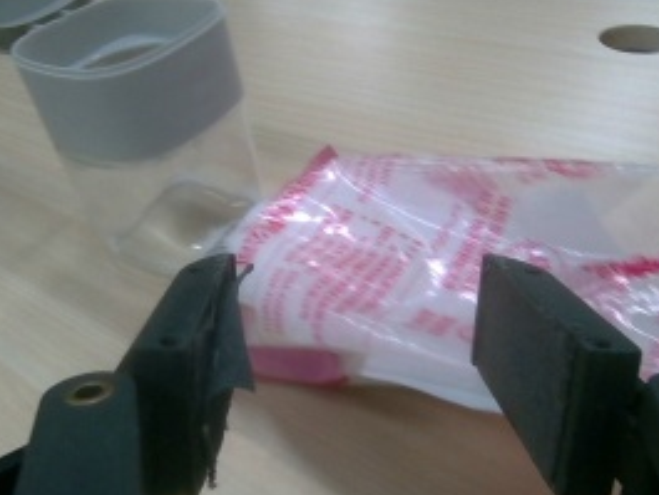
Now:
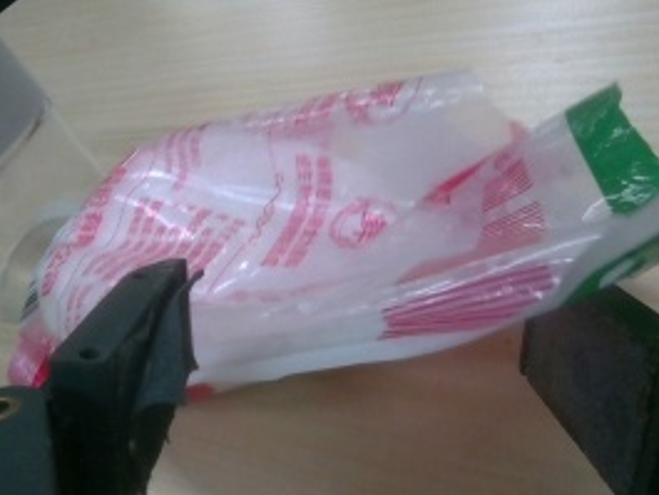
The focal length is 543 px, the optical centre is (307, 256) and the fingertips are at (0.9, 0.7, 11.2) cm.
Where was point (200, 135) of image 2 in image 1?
[393, 161]
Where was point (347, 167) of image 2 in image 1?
[522, 216]
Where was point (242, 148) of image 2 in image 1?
[430, 180]
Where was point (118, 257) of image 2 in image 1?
[315, 251]
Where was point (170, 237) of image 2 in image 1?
[358, 244]
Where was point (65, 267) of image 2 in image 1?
[263, 247]
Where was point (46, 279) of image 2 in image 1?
[242, 251]
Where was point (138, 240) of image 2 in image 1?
[328, 239]
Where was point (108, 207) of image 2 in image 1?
[300, 204]
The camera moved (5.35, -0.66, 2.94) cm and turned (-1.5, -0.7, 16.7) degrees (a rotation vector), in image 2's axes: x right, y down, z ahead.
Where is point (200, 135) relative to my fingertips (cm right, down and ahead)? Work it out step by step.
In image 1: (393, 161)
Lens distortion: small
Without the rotation = (393, 161) rotated by (1.5, 0.7, -16.7) degrees = (367, 124)
Shift in x = 367 − 200 = 167 px
Pixels from centre = 367 − 307 = 60 px
Depth = (focal length × move right − pixels from centre × move ahead) ÷ shift = (543 × 5.35 − 60 × 2.94) ÷ 167 = (2905.05 − 176.4) ÷ 167 = 2728.65 ÷ 167 = 16.3 cm
Right of the camera = (x − centre x) × depth ÷ focal length = (200 − 307) × 16.3 ÷ 543 = -3.2 cm
Down from the camera = (y − centre y) × depth ÷ focal length = (135 − 256) × 16.3 ÷ 543 = -3.6 cm
Offset = (right, down, depth) − fingertips = (-3.2, -3.6, 16.3) − (0.9, 0.7, 11.2) = (-4.1, -4.3, 5.1) cm
Between the fingers? no
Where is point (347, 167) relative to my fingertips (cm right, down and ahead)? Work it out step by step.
In image 1: (522, 216)
Lens distortion: small
Without the rotation = (522, 216) rotated by (1.5, 0.7, -16.7) degrees = (508, 140)
Shift in x = 508 − 347 = 161 px
Pixels from centre = 508 − 307 = 201 px
Depth = (focal length × move right − pixels from centre × move ahead) ÷ shift = (543 × 5.35 − 201 × 2.94) ÷ 161 = (2905.05 − 590.94) ÷ 161 = 2314.11 ÷ 161 = 14.4 cm
Right of the camera = (x − centre x) × depth ÷ focal length = (347 − 307) × 14.4 ÷ 543 = 1.1 cm
Down from the camera = (y − centre y) × depth ÷ focal length = (167 − 256) × 14.4 ÷ 543 = -2.4 cm
Offset = (right, down, depth) − fingertips = (1.1, -2.4, 14.4) − (0.9, 0.7, 11.2) = (0.2, -3.1, 3.2) cm
Between the fingers? no
